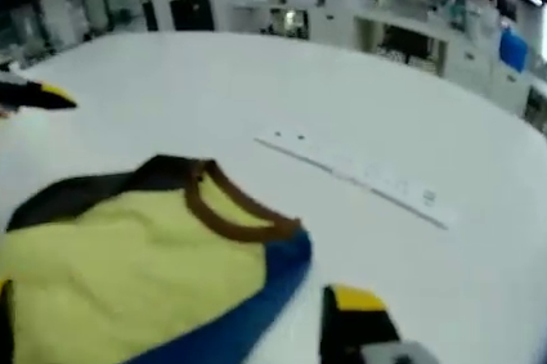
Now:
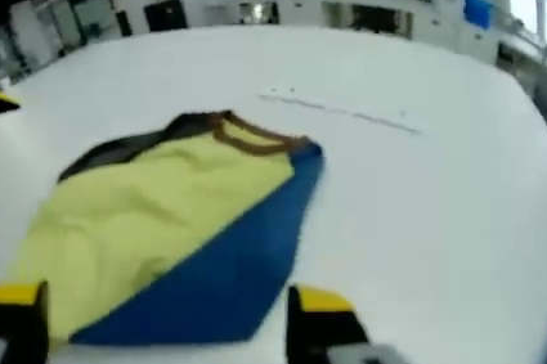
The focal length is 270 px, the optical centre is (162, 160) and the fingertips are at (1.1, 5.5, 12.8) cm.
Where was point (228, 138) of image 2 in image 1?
[200, 205]
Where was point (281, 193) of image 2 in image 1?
[241, 311]
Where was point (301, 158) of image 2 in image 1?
[283, 258]
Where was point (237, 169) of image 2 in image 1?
[201, 255]
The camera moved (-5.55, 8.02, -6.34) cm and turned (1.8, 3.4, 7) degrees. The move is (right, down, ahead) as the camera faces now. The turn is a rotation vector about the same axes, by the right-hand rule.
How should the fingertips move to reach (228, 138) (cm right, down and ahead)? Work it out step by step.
Match in image 1: (200, 205)
Lens distortion: small
Without the rotation = (200, 205) rotated by (-1.8, -3.4, -7) degrees = (190, 209)
Disparity in y = 209 - 138 = 71 px
Pixels from centre = 209 - 160 = 49 px
Depth = (focal length × move down - pixels from centre × move ahead) / disparity = (270 × 8.02 - 49 × (-6.34)) / 71 = (2165.4 - (-310.66)) / 71 = 2476.06 / 71 = 34.9 cm
Right of the camera ≈ 8.7 cm
Down from the camera ≈ -2.9 cm
Offset = (right, down, depth) - fingertips = (8.7, -2.9, 34.9) - (1.1, 5.5, 12.8) = (7.6, -8.4, 22.1) cm
Between the fingers? no
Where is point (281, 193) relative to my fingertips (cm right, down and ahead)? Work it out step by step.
Match in image 1: (241, 311)
Lens distortion: too large to triangulate
Estimated depth ≈ 21.6 cm
Right of the camera ≈ 10.2 cm
Down from the camera ≈ 2.9 cm
Offset = (right, down, depth) - fingertips = (10.2, 2.9, 21.6) - (1.1, 5.5, 12.8) = (9.1, -2.6, 8.8) cm
Between the fingers? no
